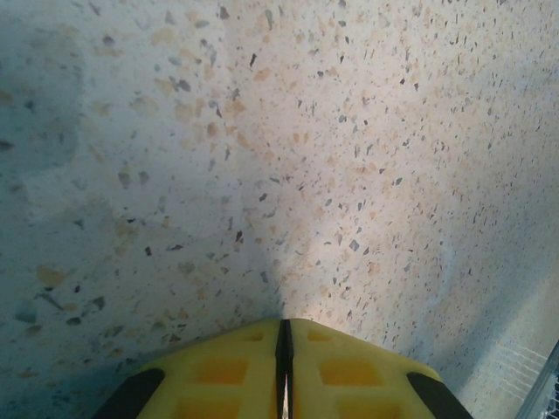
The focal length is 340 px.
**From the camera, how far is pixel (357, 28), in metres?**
~0.087 metres

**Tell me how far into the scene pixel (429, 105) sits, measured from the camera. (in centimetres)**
~11.8 centimetres

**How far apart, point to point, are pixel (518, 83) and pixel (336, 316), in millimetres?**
~151 millimetres

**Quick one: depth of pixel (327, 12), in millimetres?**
~79 millimetres

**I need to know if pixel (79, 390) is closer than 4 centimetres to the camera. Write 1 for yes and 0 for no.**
0

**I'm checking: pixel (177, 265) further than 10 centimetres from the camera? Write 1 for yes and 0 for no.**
0

